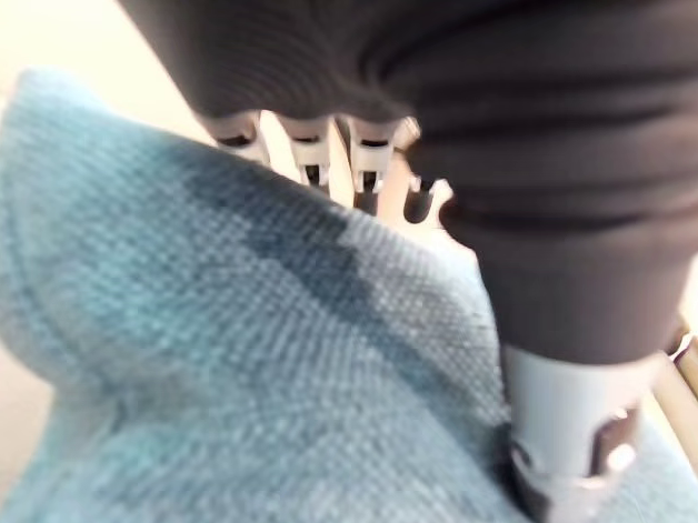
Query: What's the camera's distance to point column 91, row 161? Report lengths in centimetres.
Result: 9.8
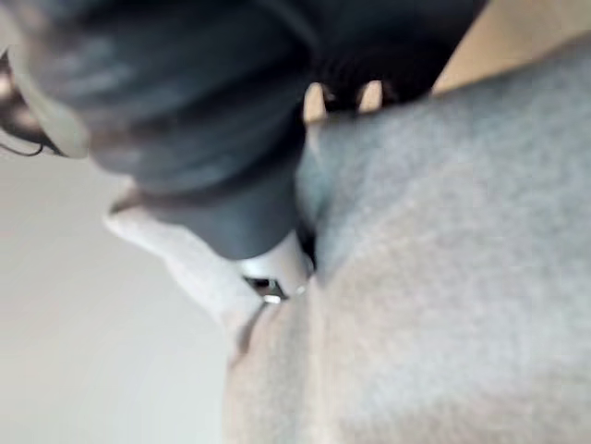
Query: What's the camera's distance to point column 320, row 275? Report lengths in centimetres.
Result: 9.3
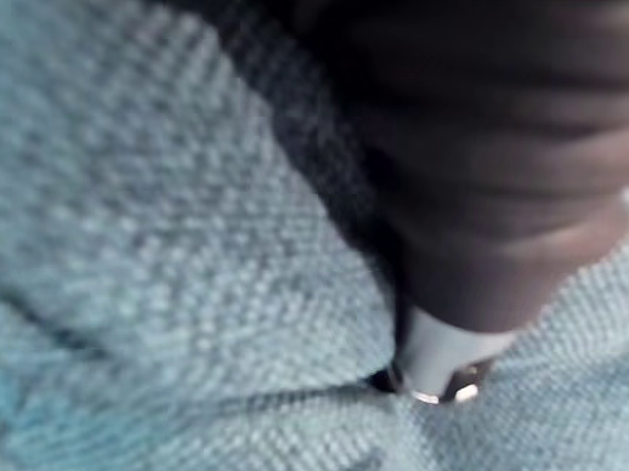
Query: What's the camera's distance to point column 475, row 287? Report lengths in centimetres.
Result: 7.4
